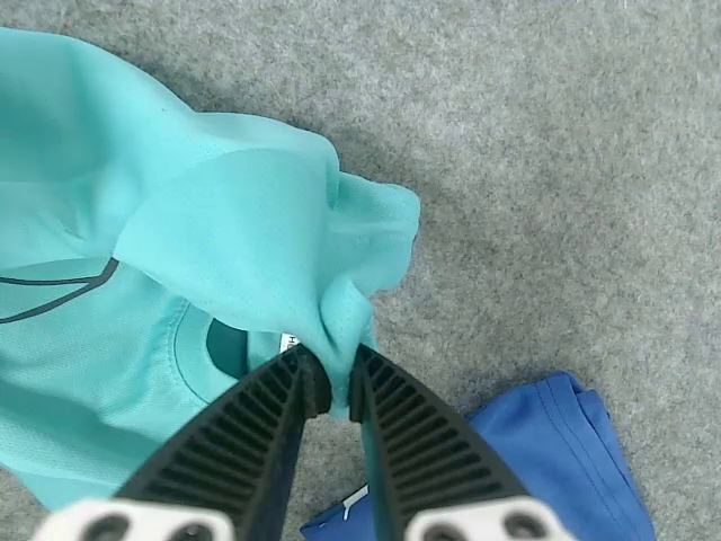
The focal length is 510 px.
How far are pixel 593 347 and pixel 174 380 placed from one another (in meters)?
0.230

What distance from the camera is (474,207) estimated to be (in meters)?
0.270

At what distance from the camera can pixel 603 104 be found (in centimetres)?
28.1

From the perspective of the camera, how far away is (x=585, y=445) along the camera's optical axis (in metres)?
0.277

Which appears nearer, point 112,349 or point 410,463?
point 410,463

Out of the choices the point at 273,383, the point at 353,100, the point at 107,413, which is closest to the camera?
the point at 273,383

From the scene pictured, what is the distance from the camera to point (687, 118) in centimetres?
29.6

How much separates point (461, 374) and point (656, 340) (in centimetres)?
12.8

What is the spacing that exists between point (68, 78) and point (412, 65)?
0.152 metres

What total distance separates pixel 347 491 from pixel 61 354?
0.157m

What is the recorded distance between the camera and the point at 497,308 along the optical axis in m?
0.281

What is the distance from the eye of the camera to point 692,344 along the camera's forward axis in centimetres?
31.7

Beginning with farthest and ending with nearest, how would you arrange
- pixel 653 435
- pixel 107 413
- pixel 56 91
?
pixel 653 435 → pixel 107 413 → pixel 56 91

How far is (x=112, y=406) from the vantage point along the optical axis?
20.0cm

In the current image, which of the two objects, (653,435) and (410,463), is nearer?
(410,463)

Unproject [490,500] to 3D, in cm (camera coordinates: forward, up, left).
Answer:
(8.2, -3.7, -1.9)

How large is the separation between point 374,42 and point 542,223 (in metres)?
0.130

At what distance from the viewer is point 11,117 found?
0.566 ft

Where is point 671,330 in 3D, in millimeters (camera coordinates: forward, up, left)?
(312, -37, -184)

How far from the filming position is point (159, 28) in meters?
0.224

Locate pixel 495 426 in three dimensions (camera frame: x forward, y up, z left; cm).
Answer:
(26.9, -8.2, -6.5)

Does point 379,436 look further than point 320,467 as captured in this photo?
No

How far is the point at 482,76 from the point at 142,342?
205 mm
